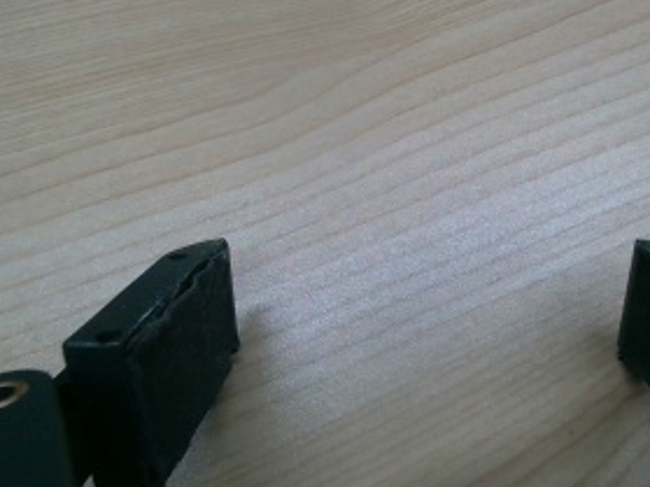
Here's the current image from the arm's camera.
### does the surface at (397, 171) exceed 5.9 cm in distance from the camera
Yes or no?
Yes

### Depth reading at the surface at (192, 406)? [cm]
Approximately 7.7 cm

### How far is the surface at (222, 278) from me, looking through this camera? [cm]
Approximately 8.6 cm

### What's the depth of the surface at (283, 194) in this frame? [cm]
Approximately 12.0 cm

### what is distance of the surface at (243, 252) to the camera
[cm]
Approximately 11.4 cm

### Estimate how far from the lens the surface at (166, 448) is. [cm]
Approximately 7.0 cm

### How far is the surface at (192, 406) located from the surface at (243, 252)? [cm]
Approximately 4.3 cm

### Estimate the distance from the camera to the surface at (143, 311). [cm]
Approximately 6.9 cm

